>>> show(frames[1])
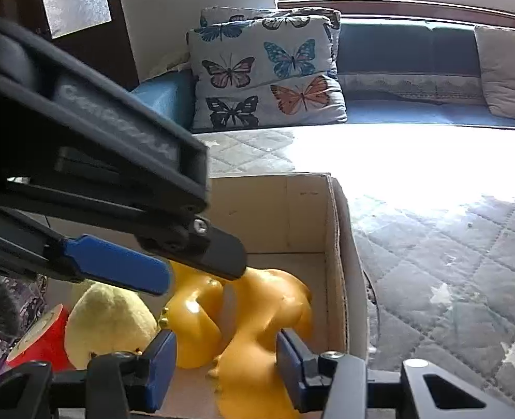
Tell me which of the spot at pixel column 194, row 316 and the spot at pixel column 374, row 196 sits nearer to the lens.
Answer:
The spot at pixel column 194, row 316
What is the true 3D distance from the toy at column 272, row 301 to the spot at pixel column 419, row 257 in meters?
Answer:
Roughly 0.152 m
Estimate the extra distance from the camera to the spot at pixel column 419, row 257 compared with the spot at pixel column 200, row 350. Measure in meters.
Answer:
Roughly 0.084 m
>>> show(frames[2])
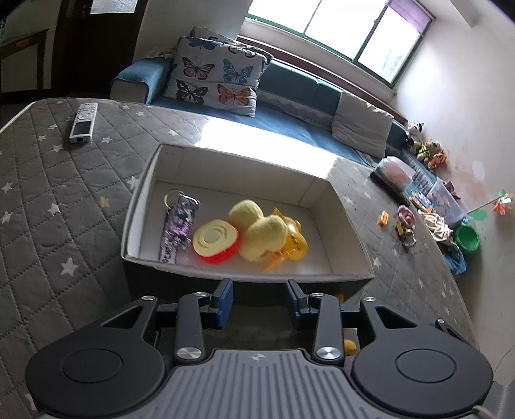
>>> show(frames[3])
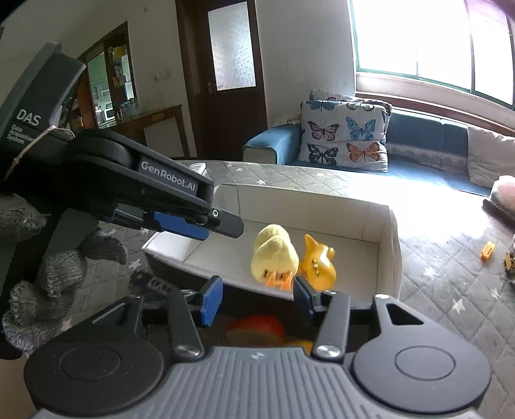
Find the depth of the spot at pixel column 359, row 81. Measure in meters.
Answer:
Roughly 1.948 m
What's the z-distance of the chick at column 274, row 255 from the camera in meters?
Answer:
Roughly 0.260 m
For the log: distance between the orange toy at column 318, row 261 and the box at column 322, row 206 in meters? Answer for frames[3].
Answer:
Roughly 0.123 m
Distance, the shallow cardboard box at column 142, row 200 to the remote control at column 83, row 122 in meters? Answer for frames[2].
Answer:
Roughly 0.296 m
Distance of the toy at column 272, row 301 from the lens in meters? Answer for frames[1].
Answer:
Roughly 0.188 m
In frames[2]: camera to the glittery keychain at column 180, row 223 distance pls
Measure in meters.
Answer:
Roughly 0.262 m
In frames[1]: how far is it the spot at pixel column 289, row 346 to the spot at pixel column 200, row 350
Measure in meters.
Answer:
Roughly 0.095 m
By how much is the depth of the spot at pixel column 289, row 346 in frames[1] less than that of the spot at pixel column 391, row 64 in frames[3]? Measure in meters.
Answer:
1.691 m
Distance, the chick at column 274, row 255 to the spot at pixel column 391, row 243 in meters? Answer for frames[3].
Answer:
Roughly 0.139 m
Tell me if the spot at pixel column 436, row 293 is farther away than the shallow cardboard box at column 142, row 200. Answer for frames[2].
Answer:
Yes
